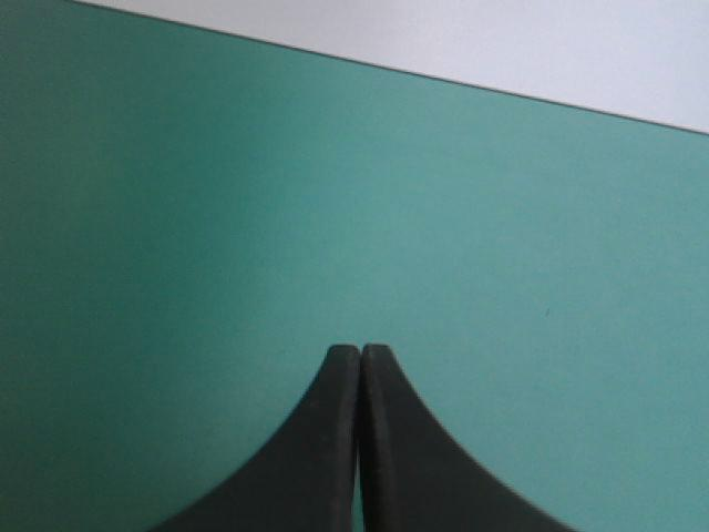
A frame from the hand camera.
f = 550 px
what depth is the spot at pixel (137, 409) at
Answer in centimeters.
28.6 cm
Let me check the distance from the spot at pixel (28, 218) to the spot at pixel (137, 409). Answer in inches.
5.2 in
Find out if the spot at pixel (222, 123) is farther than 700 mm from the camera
No
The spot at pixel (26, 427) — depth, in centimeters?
28.3 cm
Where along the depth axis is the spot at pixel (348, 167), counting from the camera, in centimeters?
33.9 cm
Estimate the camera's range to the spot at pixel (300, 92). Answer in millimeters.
362 mm
